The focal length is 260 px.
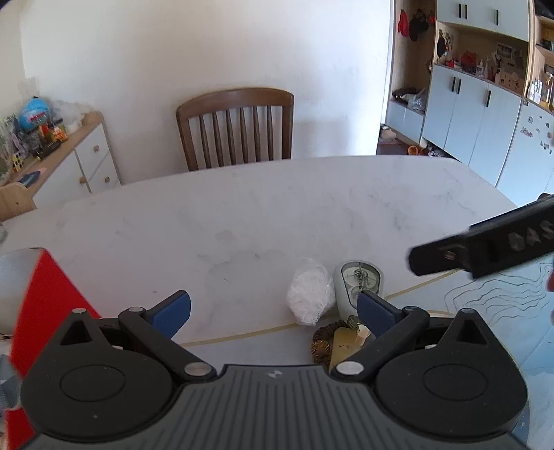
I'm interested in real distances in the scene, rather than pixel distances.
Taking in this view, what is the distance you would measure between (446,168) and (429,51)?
2.644m

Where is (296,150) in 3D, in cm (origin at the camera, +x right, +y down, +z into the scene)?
(10.5, -37.5, 117.3)

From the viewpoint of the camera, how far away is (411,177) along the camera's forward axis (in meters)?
0.410

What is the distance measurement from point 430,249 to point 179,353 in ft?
0.436

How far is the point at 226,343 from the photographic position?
7.97 inches

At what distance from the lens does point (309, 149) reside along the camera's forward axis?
1.186 meters

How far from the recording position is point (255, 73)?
2.942 feet

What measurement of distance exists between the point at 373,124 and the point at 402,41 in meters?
1.995

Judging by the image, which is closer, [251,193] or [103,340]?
[103,340]

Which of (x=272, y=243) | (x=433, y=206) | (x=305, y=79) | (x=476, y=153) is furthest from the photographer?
(x=476, y=153)

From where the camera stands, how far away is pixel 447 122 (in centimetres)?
180.0

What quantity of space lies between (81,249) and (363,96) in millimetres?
1239

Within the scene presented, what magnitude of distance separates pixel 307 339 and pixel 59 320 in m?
0.197

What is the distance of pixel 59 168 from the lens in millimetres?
509

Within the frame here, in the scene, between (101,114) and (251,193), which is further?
(101,114)

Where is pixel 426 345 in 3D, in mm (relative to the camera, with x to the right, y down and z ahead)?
(56, 42, 76)

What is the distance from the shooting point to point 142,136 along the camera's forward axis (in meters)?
0.928

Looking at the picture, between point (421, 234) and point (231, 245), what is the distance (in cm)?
23.9

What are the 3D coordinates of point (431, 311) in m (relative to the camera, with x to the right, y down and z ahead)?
(0.157, 0.080, 0.215)

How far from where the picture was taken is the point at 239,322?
0.716 feet

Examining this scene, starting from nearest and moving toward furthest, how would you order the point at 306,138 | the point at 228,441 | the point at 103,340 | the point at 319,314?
1. the point at 228,441
2. the point at 103,340
3. the point at 319,314
4. the point at 306,138

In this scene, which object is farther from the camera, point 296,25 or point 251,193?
point 296,25

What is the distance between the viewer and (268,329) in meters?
0.213
